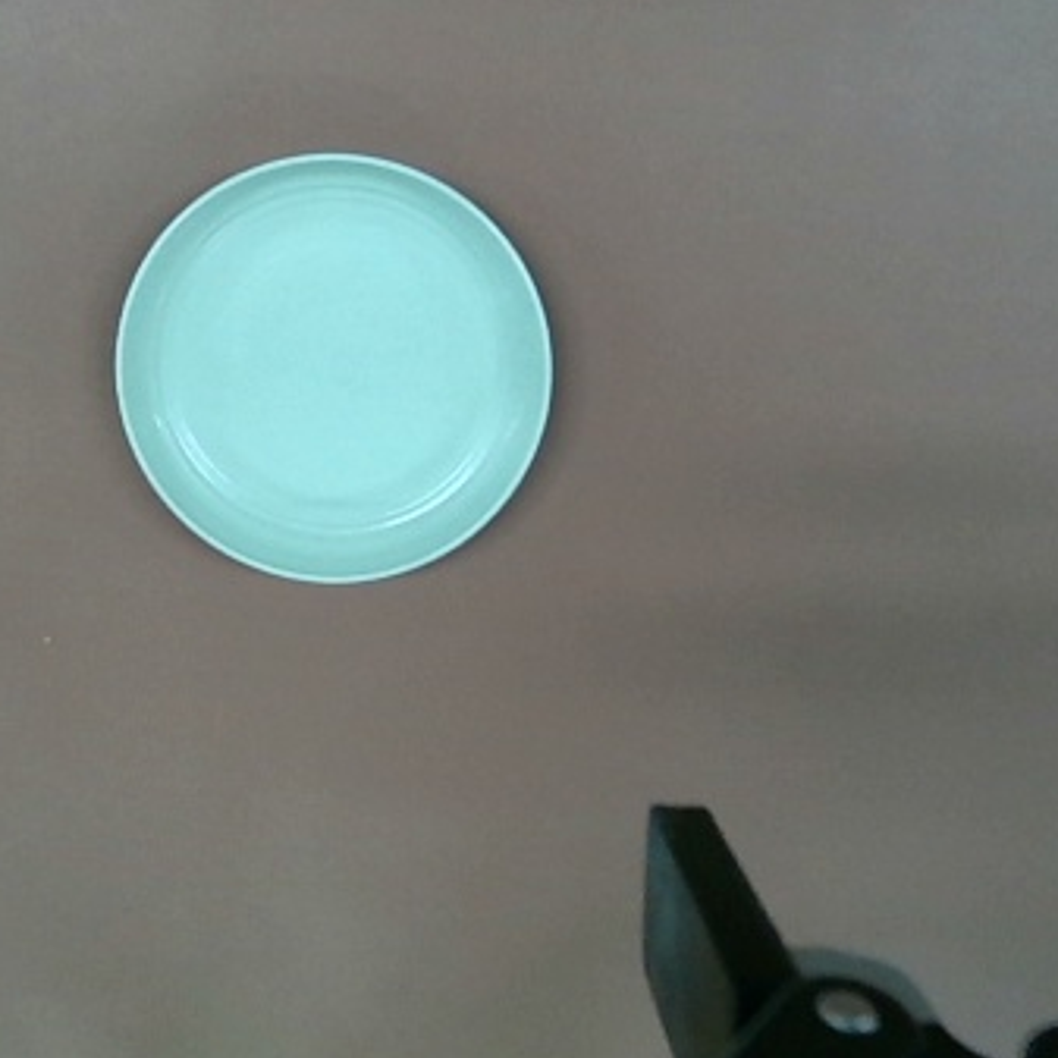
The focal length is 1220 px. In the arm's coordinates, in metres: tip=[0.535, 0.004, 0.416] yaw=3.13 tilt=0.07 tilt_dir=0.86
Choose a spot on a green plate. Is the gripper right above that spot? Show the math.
Green plate: at (334, 368)
Going straight down, the gripper lands at: (387, 372)
Offset right in the image ≈ -0.024 m
Offset up in the image ≈ 0.002 m
Image right, in the arm's axes = (cos(yaw), sin(yaw)) = (cos(3.13), sin(3.13)) = (-1.000, 0.012)
Image up, in the arm's axes = (-sin(yaw), cos(yaw)) = (-0.012, -1.000)
Move = offset right · image right + offset up · image up = -0.024 · (-1.000, 0.012) + 0.002 · (-0.012, -1.000) = (0.024, -0.002) m
Goal = tip + move = (0.535, 0.004) + (0.024, -0.002) = (0.559, 0.002) m
Distance to move = √(0.024² + (-0.002)²) = 0.024 m
Lined up (within 0.02 m)? 0.024 ≥ 0.02, so no
